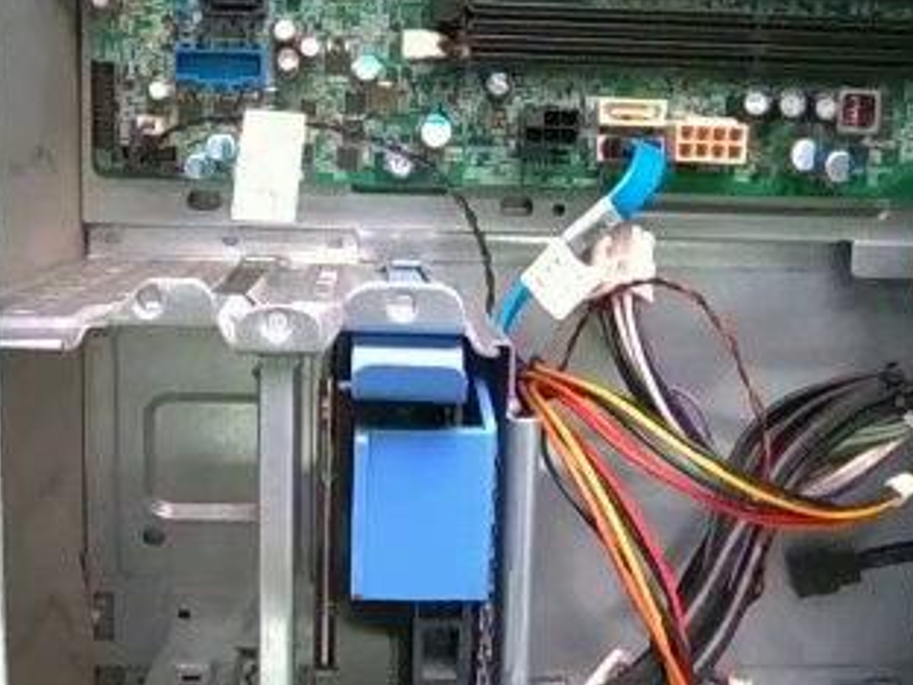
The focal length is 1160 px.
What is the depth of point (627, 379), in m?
0.303
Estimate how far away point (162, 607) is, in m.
0.331
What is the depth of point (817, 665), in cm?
34.5
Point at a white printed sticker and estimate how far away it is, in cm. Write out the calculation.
Pixel: (270, 168)
Edges: (263, 224), (274, 113)
Apparent size = √((274 - 263)² + (224 - 113)²) = 112 px
Real size ≈ 2.5 cm
Distance = focal length · real size / apparent size = 1160 · 2.5 / 112 = 25.9 cm
